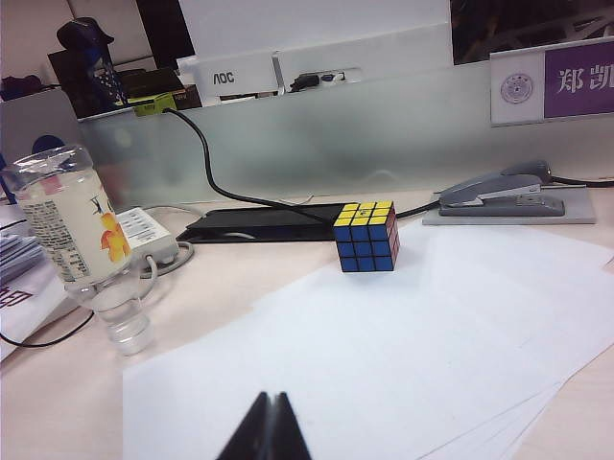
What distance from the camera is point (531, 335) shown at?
13.46 inches

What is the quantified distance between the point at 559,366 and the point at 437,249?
0.627 feet

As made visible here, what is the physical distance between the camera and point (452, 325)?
1.218 feet

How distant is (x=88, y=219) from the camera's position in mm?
360

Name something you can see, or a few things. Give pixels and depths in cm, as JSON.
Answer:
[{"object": "stapler", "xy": [504, 190], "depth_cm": 50.4}]

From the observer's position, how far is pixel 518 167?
50.2 cm

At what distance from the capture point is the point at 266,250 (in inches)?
22.39

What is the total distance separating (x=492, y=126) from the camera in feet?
1.838

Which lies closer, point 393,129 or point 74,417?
point 74,417

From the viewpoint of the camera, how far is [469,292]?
1.329 feet

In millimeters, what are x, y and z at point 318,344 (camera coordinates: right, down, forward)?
(5, 102, 384)

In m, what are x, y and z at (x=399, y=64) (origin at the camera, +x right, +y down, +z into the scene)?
(0.137, -0.258, 0.688)

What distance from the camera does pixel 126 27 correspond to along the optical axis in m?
4.338

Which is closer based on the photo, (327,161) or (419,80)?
(419,80)

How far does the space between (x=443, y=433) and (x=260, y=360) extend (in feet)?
0.538

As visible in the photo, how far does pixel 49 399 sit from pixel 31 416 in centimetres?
2.0

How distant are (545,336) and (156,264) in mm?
450

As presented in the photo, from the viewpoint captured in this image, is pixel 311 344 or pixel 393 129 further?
pixel 393 129
